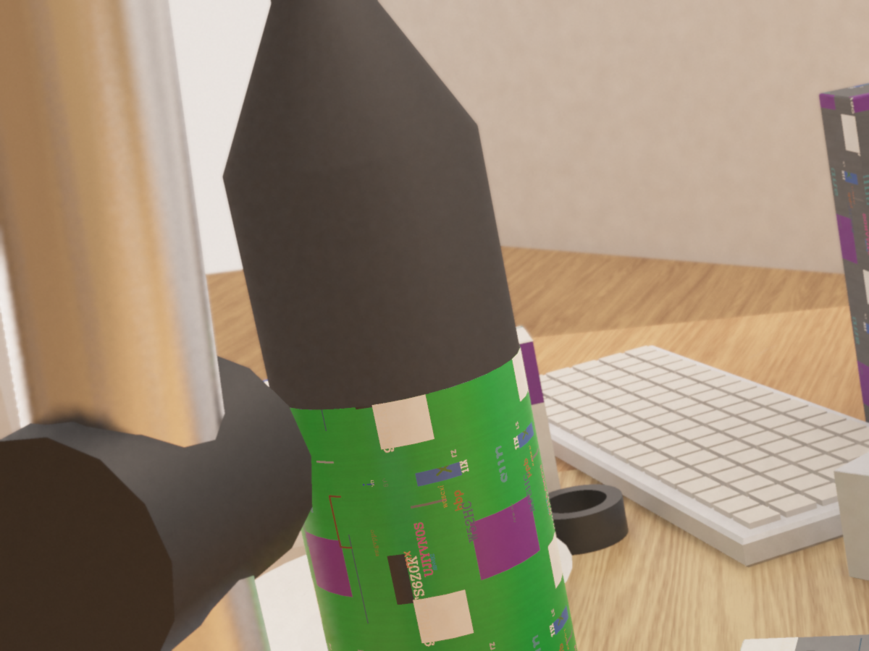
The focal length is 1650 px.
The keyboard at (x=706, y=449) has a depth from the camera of 86 centimeters.
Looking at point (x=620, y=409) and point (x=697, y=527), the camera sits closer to point (x=697, y=527).
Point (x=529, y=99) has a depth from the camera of 507 centimeters.
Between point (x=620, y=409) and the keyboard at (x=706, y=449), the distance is 11 centimeters.
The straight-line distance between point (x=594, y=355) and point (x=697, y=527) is 39 centimeters.
